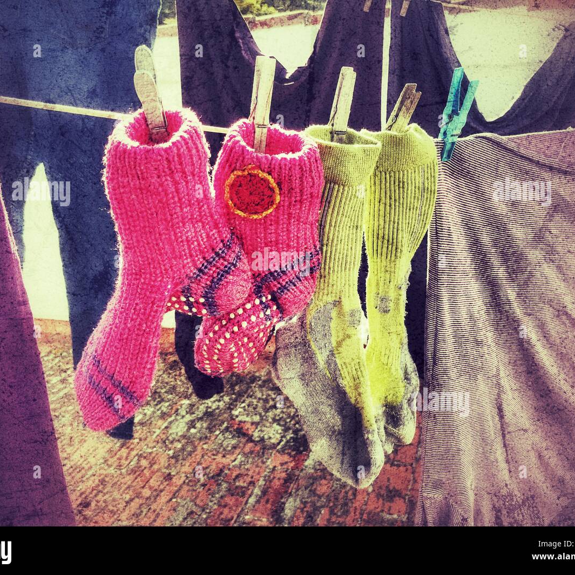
Give me the difference in range between the teal plastic clothespin near column 455, row 113 and the wooden clothespin near column 262, row 100, the first being farther. Round it.
=> 0.10 m
depth from camera for the point at column 61, row 42
Round it.
=> 0.58 m
What's the z-distance of the pink knitted sock near column 156, row 259 from the camera? Round it.
=> 0.43 m
Which sits further from the lens, the point at column 70, row 228 or the yellow-green knitted sock near column 342, row 266?
=> the point at column 70, row 228
What's the depth of the point at column 239, row 336 in this frame? Round it.
=> 0.48 m
How far from the camera would you say the point at column 281, row 99 is? Round it.
=> 0.71 m
